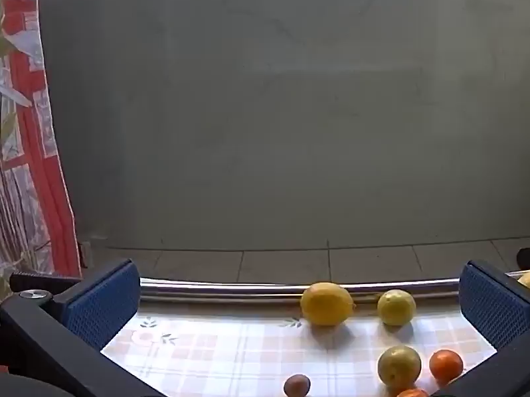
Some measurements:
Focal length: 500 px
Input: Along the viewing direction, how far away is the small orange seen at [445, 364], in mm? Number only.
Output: 472
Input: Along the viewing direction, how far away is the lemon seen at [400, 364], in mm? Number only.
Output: 466
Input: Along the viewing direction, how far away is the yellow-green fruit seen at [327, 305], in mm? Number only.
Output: 572
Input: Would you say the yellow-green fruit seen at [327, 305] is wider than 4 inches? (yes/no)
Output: No.
